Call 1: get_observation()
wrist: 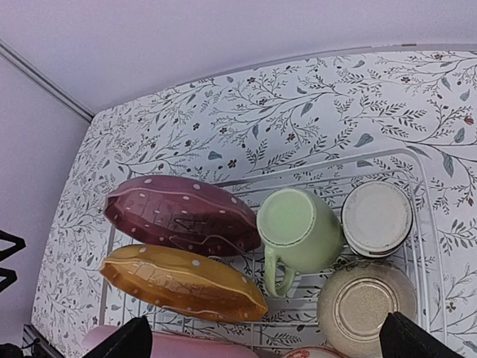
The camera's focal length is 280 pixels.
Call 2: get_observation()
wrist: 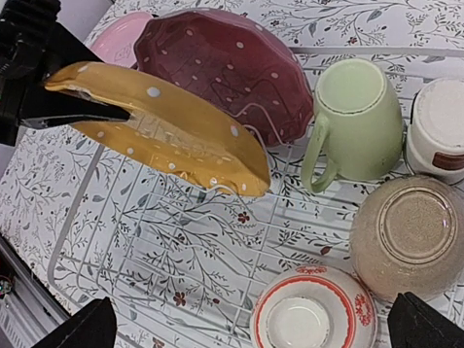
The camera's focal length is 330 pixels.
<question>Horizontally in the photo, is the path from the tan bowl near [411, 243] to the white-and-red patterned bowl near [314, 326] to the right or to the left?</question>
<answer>Left</answer>
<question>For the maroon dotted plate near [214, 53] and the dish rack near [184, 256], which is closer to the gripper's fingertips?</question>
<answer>The maroon dotted plate</answer>
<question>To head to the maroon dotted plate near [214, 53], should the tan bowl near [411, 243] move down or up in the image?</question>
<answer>Up</answer>
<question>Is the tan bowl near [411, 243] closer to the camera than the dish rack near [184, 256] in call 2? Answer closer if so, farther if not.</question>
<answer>Closer</answer>
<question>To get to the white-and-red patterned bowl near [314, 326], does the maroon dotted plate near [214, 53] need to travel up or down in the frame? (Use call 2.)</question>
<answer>Down</answer>
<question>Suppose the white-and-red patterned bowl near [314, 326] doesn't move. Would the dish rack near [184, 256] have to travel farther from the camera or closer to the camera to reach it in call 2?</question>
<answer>Closer</answer>
